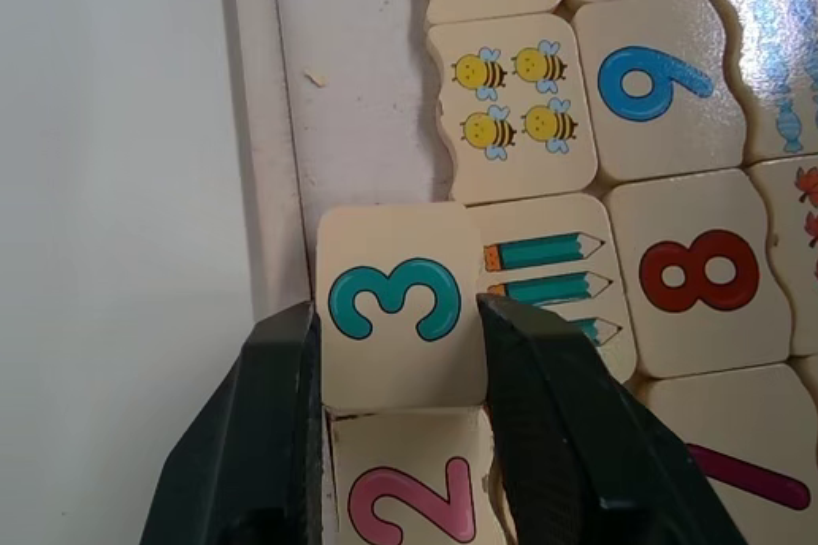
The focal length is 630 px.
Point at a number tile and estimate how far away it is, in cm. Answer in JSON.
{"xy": [709, 308], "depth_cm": 11.1}
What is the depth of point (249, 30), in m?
0.127
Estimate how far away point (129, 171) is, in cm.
12.6
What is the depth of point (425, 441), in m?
0.109
